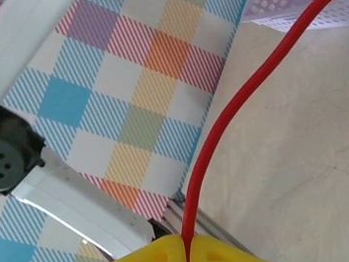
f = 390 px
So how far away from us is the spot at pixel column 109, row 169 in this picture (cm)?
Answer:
85.9 centimetres
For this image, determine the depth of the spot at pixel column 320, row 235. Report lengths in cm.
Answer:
44.6 centimetres
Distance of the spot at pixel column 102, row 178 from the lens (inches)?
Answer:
33.7 inches
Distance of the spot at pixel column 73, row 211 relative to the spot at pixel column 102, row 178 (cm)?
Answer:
37.2 centimetres
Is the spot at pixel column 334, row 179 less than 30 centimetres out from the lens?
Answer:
no
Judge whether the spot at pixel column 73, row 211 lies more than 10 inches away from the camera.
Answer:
yes
